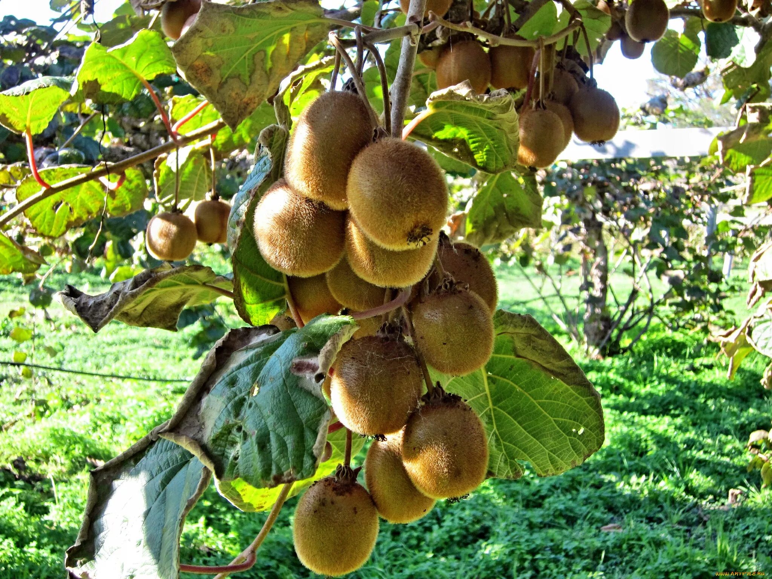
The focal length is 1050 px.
Query: Does the green leaf at pixel (242, 238) fall at a range of less than 0.5 metres from the camera? True or false?
Result: False
Query: Does the cluster of kiwi fruit at pixel (187, 230) fall at a range of less than 0.6 metres from the camera? True or false?
Result: False
Query: Does the kiwi fruit at pixel (327, 147) fall at a range of less than 1 metre from the camera? True or false?
Result: True
Query: Does the hanging kiwi fruit at pixel (464, 66) fall at a range of less than 2 metres from the camera? True or false?
Result: True
Query: Does the spot at pixel (218, 376) fall at a range of less than 1.5 metres from the camera? True or false?
Result: True
